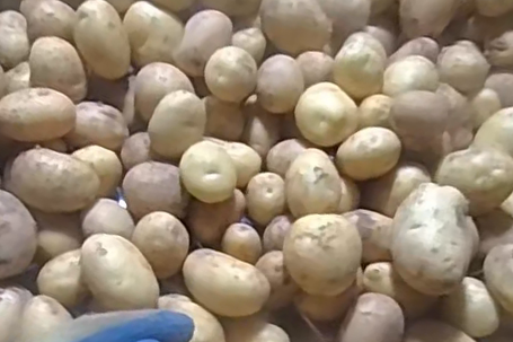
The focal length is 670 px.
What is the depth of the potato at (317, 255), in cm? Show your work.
Endpoints: (322, 214), (322, 296)
Actual size ≈ 5.0 cm
Size in the image = 296 − 214 = 82 px
Distance = focal length × actual size ÷ size in the image = 670 × 5.0 ÷ 82 = 40.9 cm
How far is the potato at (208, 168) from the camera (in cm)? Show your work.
Endpoints: (207, 140), (207, 203)
Actual size ≈ 4.1 cm
Size in the image = 203 − 140 = 63 px
Distance = focal length × actual size ÷ size in the image = 670 × 4.1 ÷ 63 = 43.6 cm
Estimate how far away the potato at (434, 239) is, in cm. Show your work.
Endpoints: (432, 182), (432, 296)
Actual size ≈ 7.0 cm
Size in the image = 296 − 182 = 114 px
Distance = focal length × actual size ÷ size in the image = 670 × 7.0 ÷ 114 = 41.1 cm
